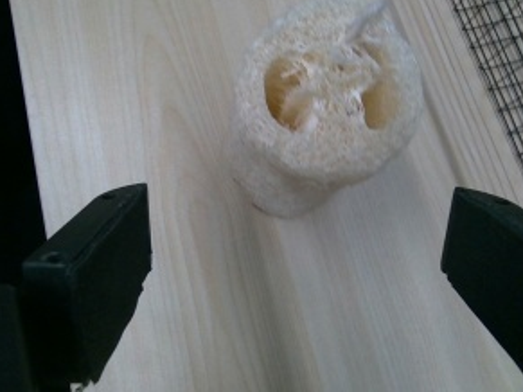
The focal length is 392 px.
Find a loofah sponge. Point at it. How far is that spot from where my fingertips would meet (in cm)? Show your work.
Where the fingertips would meet: pixel (288, 198), depth ≈ 11.2 cm
Loofah sponge: pixel (326, 104), depth ≈ 12.9 cm
Forward = object depth − fingertip depth = 12.9 − 11.2 = 1.7 cm
Right of the fingertips ≈ 1.4 cm
Down from the fingertips ≈ -3.0 cm
Distance = √(forward² + right² + down²) = √(1.7² + 1.4² + (-3.0)²) = 3.7 cm
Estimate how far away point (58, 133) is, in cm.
19.6
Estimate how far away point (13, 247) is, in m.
0.279
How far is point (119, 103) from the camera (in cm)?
20.3
